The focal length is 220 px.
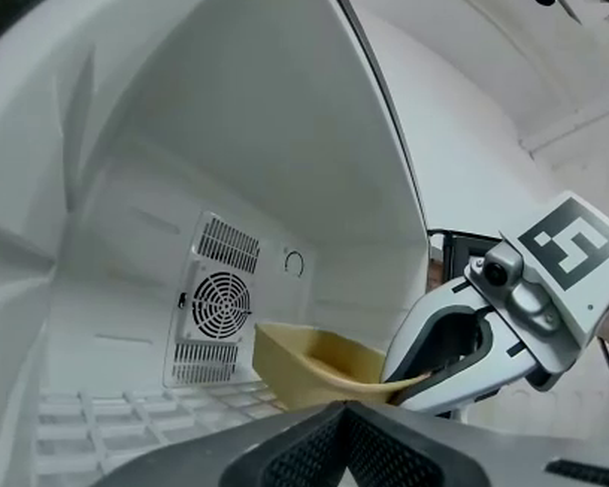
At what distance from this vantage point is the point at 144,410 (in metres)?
0.12

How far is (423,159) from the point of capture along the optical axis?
0.96m

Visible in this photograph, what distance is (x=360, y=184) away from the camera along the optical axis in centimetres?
22.8

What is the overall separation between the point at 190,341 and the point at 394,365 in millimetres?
220

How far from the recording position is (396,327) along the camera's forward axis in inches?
11.73

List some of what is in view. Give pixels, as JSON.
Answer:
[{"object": "container", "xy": [306, 357]}]

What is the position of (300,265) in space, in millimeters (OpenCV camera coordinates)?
(-7, 38, 397)

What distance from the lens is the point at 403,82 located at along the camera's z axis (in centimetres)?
107.5

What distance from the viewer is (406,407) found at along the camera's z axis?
0.364 feet

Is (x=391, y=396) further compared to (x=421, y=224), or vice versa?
(x=421, y=224)

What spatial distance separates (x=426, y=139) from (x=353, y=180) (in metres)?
1.06

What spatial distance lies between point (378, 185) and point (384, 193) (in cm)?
1.4

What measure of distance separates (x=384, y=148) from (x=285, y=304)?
27.4 cm

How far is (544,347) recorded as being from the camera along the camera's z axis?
7.9 centimetres

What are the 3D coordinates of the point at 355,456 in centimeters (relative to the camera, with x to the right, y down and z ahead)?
(2.0, 9.5, 7.2)

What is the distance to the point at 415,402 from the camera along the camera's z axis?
11.0 centimetres

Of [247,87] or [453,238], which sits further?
[453,238]

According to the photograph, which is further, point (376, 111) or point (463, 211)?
point (463, 211)
